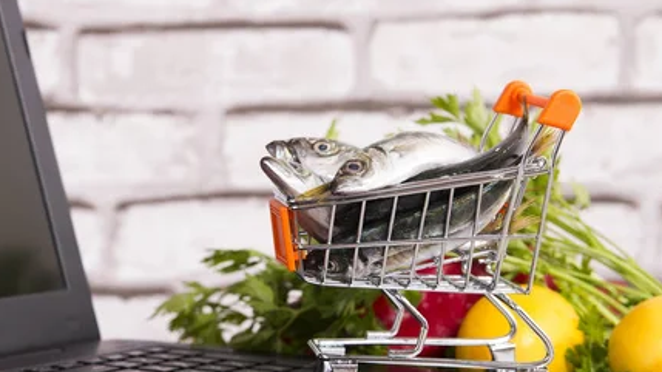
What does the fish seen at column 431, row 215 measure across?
1.4 in
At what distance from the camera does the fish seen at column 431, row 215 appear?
29.6 in
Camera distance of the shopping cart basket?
29.8 in
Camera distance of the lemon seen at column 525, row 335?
33.9 in
